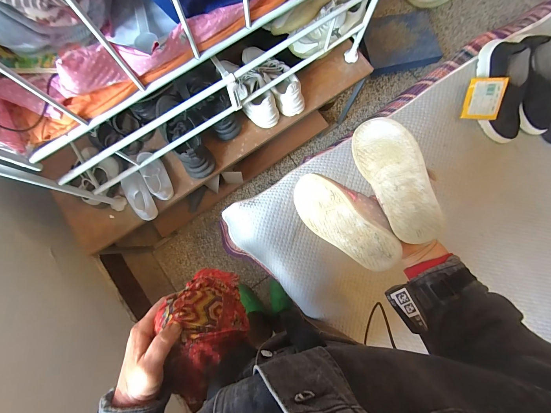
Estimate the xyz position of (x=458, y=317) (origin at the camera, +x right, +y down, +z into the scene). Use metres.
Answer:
(0.235, 0.142, 0.318)

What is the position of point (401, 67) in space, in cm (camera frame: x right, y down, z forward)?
(75.7, -83.7, 149.7)

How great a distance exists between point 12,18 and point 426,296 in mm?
716

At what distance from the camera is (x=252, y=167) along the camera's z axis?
1.306m

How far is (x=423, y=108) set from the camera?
786mm

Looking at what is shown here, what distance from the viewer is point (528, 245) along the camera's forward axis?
74.6 centimetres

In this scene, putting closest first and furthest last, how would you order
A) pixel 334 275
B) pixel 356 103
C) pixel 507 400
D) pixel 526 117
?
pixel 507 400, pixel 334 275, pixel 526 117, pixel 356 103

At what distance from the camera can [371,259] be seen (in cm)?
33.3

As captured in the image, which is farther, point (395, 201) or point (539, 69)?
point (539, 69)

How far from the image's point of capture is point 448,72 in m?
0.809

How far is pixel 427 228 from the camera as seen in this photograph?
0.971 ft

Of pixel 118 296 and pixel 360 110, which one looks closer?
pixel 118 296

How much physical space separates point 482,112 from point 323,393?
917 mm

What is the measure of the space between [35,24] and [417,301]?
70.0 cm

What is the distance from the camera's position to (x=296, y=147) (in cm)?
133.1

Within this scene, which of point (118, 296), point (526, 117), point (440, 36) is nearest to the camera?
point (526, 117)

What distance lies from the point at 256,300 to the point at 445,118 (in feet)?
3.495

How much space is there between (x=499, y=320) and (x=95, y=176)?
102.9 centimetres

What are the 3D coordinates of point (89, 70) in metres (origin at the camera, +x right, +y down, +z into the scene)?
(-0.294, -0.215, 0.393)

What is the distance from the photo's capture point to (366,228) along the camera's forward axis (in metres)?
0.325

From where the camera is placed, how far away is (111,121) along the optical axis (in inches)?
32.30

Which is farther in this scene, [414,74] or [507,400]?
[414,74]

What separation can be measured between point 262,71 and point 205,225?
79.5 cm
